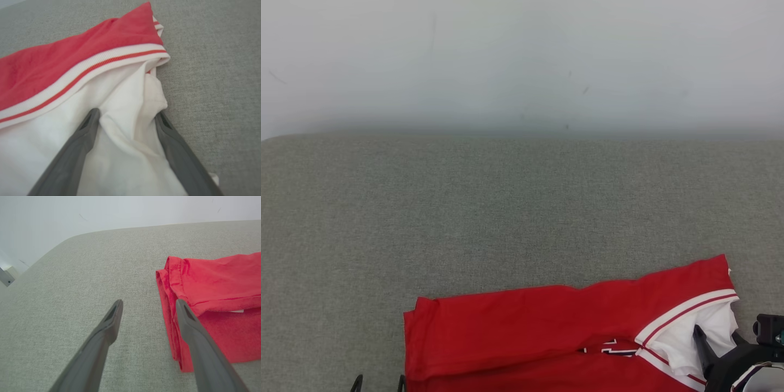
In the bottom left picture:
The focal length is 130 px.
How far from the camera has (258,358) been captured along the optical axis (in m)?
0.11

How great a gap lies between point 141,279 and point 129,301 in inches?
1.79

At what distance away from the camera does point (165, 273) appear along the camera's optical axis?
7.37 inches

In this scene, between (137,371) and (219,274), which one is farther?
(219,274)

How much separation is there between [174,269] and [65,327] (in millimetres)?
168

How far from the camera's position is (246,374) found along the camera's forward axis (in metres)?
0.11

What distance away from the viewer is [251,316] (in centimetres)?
12.9

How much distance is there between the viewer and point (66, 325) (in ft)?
0.61

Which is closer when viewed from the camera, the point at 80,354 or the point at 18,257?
the point at 80,354

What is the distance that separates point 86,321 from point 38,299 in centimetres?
11.1

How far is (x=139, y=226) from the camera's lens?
0.61 metres

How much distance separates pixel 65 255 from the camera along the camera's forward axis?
34.6 cm

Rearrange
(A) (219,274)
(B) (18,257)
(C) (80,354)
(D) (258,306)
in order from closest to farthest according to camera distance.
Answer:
(C) (80,354) < (D) (258,306) < (A) (219,274) < (B) (18,257)

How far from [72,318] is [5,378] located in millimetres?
99

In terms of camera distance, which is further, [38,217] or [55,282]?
[38,217]

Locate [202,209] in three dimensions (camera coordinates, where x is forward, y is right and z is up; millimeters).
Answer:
(521, 299, 357)

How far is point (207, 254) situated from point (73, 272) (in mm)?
254

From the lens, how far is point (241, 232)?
10.34 inches

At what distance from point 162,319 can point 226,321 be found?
74 mm

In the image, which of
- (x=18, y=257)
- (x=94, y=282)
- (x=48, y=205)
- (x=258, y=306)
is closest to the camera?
(x=258, y=306)

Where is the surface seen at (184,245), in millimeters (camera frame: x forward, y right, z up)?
(261, 109, 100)

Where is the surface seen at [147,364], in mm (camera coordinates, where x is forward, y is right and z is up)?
(135, 18, -75)

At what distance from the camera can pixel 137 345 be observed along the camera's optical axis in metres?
0.15
